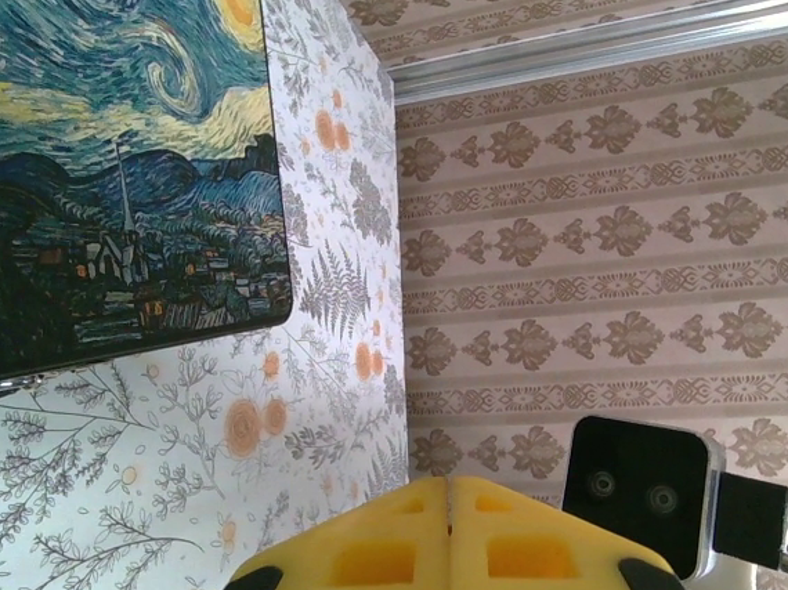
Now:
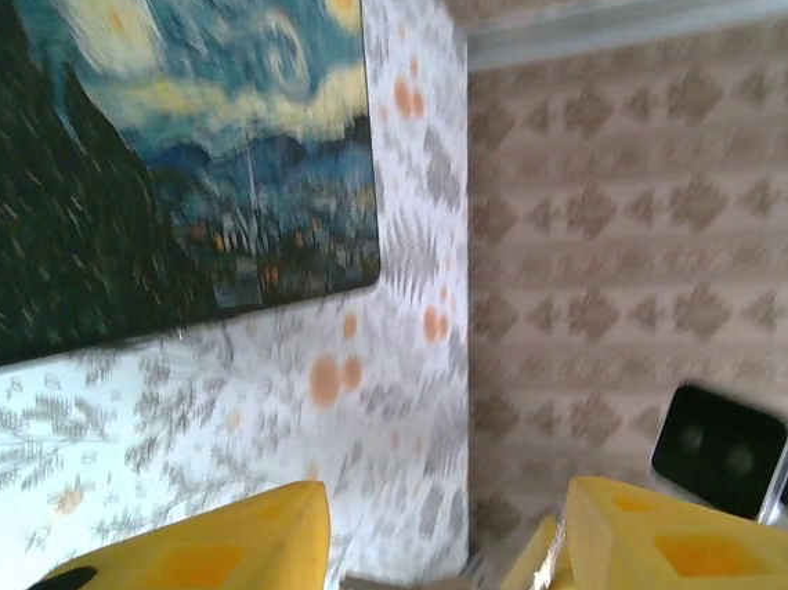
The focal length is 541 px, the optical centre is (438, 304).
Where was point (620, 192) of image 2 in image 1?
[549, 222]
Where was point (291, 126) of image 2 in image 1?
[176, 141]
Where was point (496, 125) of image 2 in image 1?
[426, 158]
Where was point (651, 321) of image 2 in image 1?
[587, 347]
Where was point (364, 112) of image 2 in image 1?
[268, 131]
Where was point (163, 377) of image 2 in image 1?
[37, 430]
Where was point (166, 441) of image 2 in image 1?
[40, 505]
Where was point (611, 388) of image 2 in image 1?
[553, 417]
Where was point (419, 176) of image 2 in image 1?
[346, 208]
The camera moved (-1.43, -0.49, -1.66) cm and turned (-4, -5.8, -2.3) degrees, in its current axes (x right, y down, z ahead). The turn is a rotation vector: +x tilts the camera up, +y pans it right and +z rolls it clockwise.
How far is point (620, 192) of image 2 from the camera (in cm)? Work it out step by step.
Match in image 1: (549, 222)
Lens distortion: small
With the camera's turn undone = (549, 222) rotated by (4, 5.8, 2.3) degrees = (614, 186)
Shift in x = 614 − 620 = -6 px, too small to triangulate
Depth ≈ 72.6 cm
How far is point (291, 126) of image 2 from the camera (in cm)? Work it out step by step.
Match in image 1: (176, 141)
Lens distortion: small
With the camera's turn undone = (176, 141) rotated by (4, 5.8, 2.3) degrees = (243, 97)
Shift in x = 243 − 291 = -48 px
Pixels from centre = 243 − 438 = -195 px
Depth = (focal length × move right − pixels from centre × move ahead) / shift = (541 × (-1.43) − (-195) × (-1.66)) / (-48) = (-773.63 − 323.7) / (-48) = -1097.33 / (-48) = 22.9 cm
